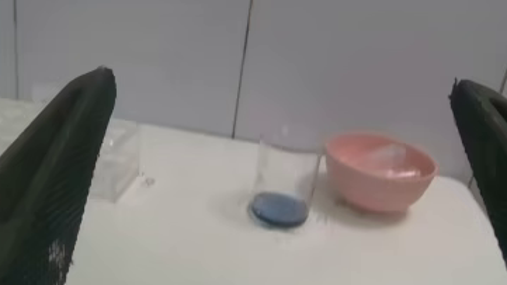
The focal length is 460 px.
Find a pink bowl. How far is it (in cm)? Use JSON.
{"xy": [378, 193], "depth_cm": 56.2}
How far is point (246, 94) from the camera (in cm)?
76.5
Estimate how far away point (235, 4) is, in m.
0.719
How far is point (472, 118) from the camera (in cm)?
11.1
